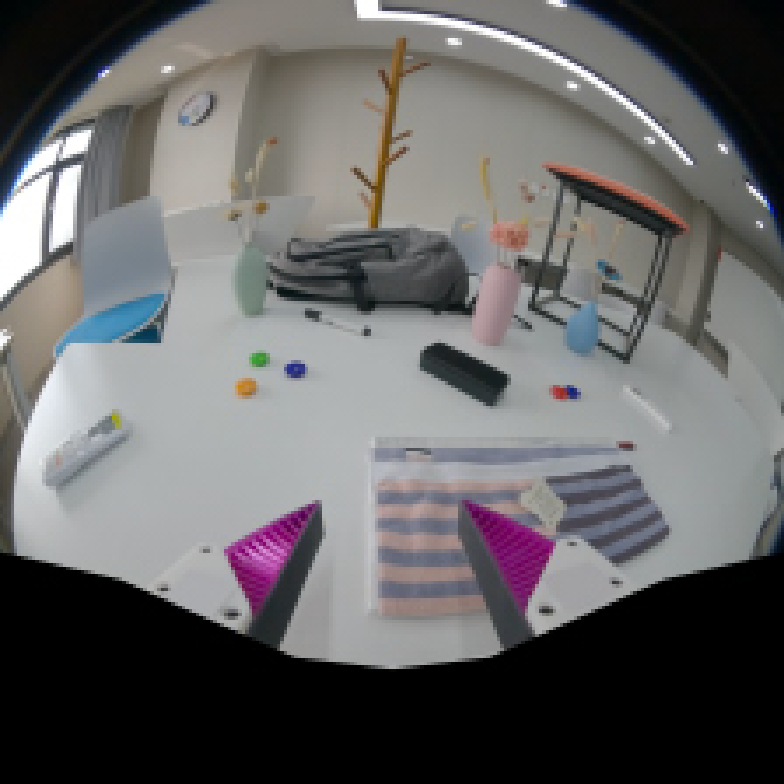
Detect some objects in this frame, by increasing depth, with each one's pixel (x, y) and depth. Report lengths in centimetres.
- striped zipper pouch: [418, 488], 26.7 cm
- small colored magnet: [295, 369], 40.0 cm
- black rectangular case: [442, 362], 42.5 cm
- pink vase: [502, 285], 50.0 cm
- green vase: [250, 274], 50.1 cm
- blue vase: [582, 330], 58.7 cm
- gray backpack: [393, 264], 59.8 cm
- wooden coat rack: [372, 204], 101.5 cm

